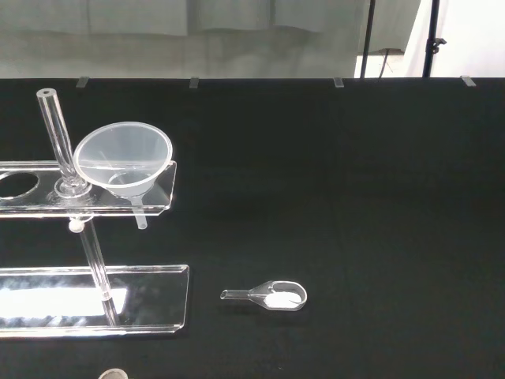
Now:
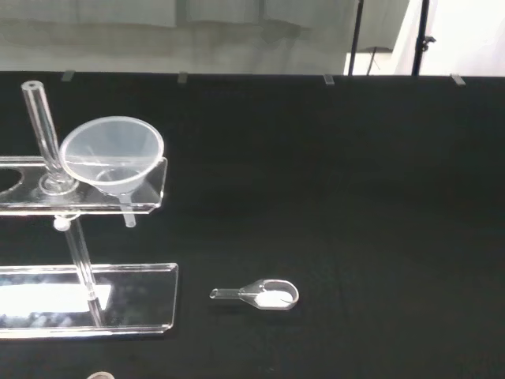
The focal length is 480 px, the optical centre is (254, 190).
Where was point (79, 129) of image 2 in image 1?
[91, 135]
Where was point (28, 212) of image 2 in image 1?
[44, 215]
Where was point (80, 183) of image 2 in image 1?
[93, 186]
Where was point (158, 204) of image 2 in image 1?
[168, 206]
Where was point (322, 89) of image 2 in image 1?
[331, 93]
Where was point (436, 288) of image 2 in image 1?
[445, 288]
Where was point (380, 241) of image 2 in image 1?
[389, 242]
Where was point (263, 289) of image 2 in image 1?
[272, 290]
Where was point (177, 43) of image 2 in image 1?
[188, 49]
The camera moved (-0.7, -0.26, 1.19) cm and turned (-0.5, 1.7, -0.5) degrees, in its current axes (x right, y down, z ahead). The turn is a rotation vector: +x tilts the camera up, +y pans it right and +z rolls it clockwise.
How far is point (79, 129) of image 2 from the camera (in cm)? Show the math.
Same point in image 1: (91, 135)
Lens distortion: small
With the camera's turn undone = (91, 135) rotated by (0.5, -1.7, 0.5) degrees = (75, 129)
Parallax in x = 75 - 79 = -4 px, too small to triangulate
Estimated depth ≈ 45.4 cm
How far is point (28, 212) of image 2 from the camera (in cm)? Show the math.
Same point in image 1: (44, 215)
Lens distortion: small
With the camera's turn undone = (44, 215) rotated by (0.5, -1.7, 0.5) degrees = (27, 209)
Parallax in y = 209 - 212 = -3 px, too small to triangulate
Estimated depth ≈ 44.0 cm
